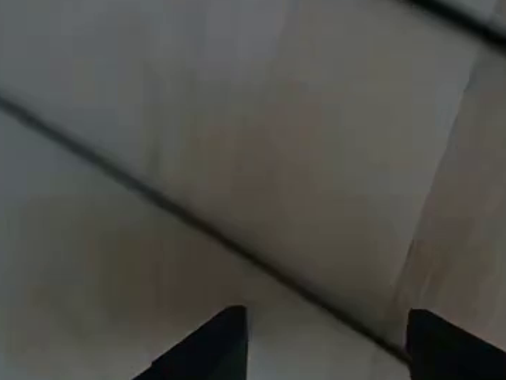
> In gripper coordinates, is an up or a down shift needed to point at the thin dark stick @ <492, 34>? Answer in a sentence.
In the gripper's own frame, the vertical direction toward the thin dark stick @ <492, 34> is up.
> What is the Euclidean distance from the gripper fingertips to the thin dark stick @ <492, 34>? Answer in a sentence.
From the fingertips, the distance to the thin dark stick @ <492, 34> comes to 7.5 centimetres.
